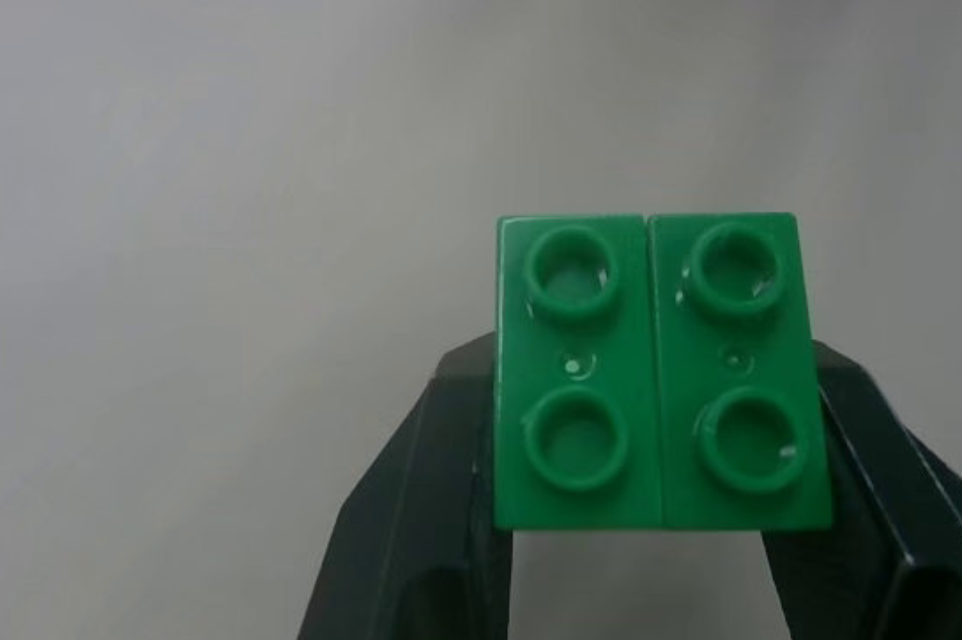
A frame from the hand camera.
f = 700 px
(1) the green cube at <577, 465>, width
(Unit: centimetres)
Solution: 1.6 centimetres
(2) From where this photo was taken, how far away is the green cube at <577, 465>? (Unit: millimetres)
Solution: 70 millimetres
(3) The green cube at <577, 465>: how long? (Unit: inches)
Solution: 1.3 inches
